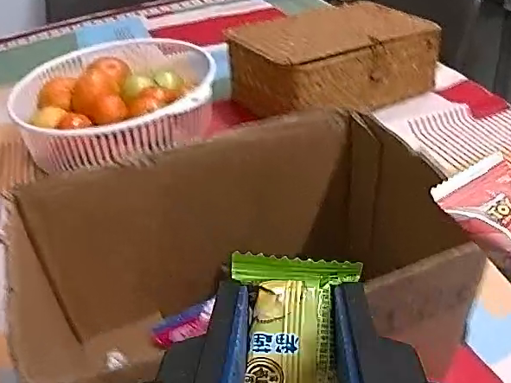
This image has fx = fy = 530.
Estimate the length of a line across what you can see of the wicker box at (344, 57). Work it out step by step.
Physical size ≈ 28.0 cm
Opposite edges: (231, 66), (439, 50)
Size in the image = √((439 - 231)² + (66 - 50)²) = 209 px
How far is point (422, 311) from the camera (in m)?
0.250
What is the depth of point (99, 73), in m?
0.638
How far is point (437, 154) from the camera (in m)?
0.584
